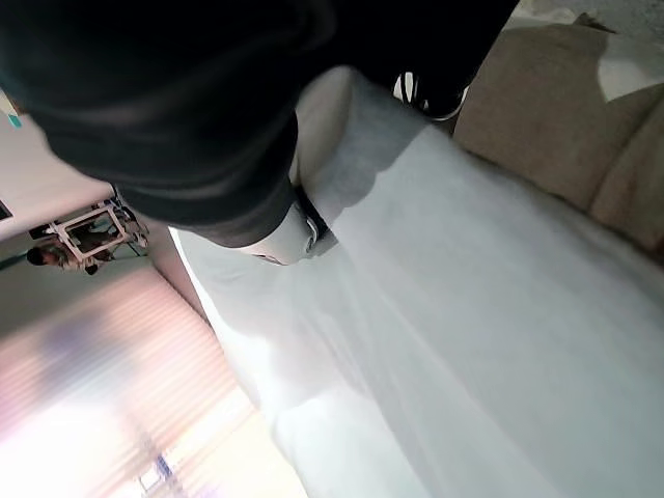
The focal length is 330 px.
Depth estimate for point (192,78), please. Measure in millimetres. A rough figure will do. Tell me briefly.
95 millimeters.

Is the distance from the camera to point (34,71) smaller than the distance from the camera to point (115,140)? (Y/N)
Y

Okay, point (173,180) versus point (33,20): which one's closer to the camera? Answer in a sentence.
It looks like point (33,20) is nearer.

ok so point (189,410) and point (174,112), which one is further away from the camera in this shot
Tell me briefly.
Probably point (189,410).

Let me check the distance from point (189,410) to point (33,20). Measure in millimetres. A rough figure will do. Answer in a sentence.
My estimate is 1815 millimeters.

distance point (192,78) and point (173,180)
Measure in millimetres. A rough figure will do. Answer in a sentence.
My estimate is 36 millimeters.

